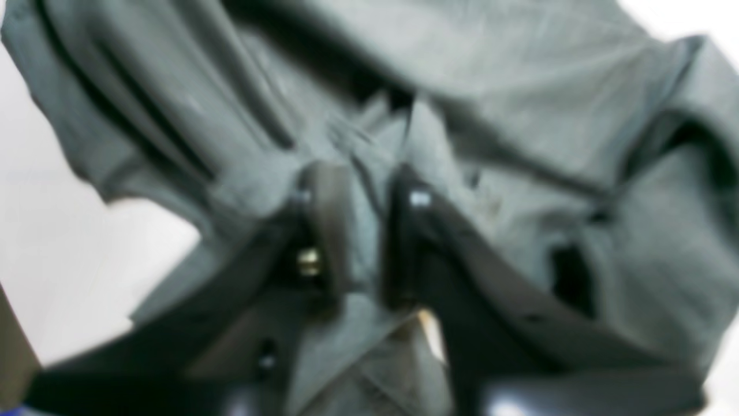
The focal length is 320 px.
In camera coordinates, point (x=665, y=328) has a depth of 12.8 cm.
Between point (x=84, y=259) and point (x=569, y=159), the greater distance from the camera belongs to point (x=84, y=259).
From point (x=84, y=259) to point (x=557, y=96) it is 27.2 cm.
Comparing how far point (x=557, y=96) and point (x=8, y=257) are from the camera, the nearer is point (x=557, y=96).
